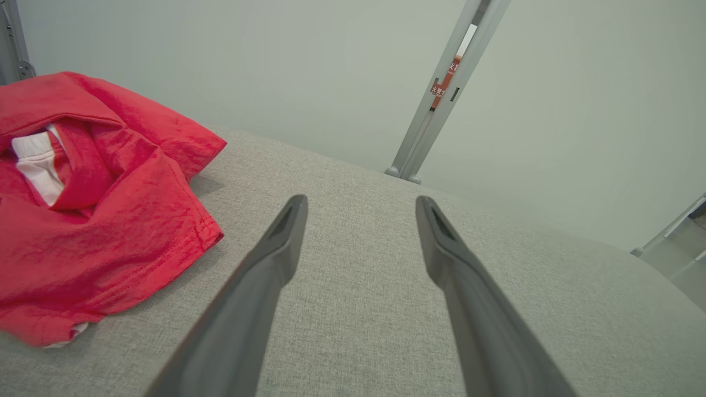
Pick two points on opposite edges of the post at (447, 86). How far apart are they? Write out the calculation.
Actual span ≈ 8.3 cm
Opposite edges: (430, 78), (461, 93)
Apparent span = sqrt((461 - 430)^2 + (93 - 78)^2) = 34 px
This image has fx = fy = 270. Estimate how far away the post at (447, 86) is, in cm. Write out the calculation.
Distance from the camera = focal length * actual span / apparent span = 270 * 8.3 / 34 = 65.9 cm
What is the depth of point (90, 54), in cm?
61.6
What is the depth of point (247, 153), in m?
0.36
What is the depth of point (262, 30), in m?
0.59
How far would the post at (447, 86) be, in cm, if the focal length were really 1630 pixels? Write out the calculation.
Distance from the camera = focal length * actual span / apparent span = 1630 * 8.3 / 34 = 397.9 cm
